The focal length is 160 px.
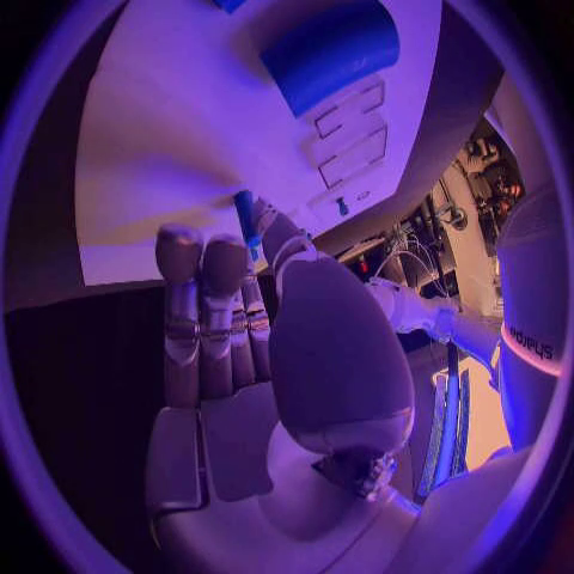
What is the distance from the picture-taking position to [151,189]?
83 mm

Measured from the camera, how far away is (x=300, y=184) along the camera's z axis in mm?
163

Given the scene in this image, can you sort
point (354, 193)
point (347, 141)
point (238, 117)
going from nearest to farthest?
1. point (238, 117)
2. point (347, 141)
3. point (354, 193)

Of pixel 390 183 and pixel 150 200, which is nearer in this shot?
pixel 150 200

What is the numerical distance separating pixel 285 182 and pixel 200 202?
0.08 meters

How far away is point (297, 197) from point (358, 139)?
9.3 centimetres

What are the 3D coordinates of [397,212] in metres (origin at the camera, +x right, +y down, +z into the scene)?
(0.378, -0.199, 0.432)

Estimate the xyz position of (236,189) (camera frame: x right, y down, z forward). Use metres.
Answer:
(-0.042, -0.071, 0.132)

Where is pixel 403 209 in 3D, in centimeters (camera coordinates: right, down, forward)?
(40.6, -21.0, 43.1)

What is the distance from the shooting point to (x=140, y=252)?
13.2 cm

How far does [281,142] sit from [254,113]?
34 mm

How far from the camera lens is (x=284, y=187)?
0.16 meters

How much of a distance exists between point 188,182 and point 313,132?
103 millimetres

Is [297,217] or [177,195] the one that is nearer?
[177,195]

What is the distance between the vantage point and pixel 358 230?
46.1 centimetres

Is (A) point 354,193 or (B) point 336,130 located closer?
(B) point 336,130

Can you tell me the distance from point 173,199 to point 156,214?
0.070 ft

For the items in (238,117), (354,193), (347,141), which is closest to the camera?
(238,117)

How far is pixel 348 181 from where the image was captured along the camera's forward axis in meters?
0.18

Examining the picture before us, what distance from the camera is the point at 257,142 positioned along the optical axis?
9.8 cm

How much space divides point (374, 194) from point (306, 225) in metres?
0.14

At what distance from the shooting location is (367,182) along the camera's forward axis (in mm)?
199

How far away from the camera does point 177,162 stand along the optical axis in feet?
0.26
